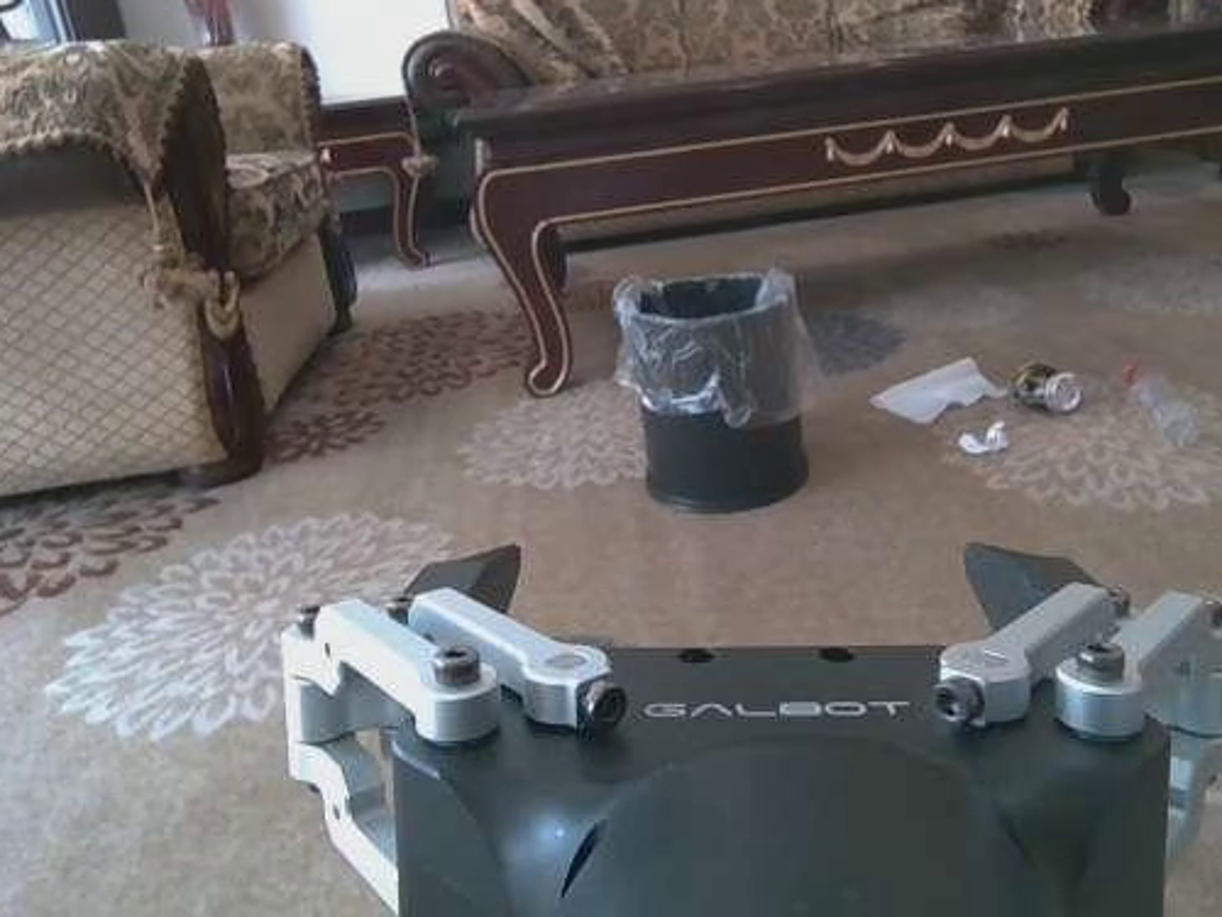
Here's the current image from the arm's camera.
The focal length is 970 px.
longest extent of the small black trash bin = 1 ft
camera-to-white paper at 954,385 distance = 5 ft
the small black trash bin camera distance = 4 ft
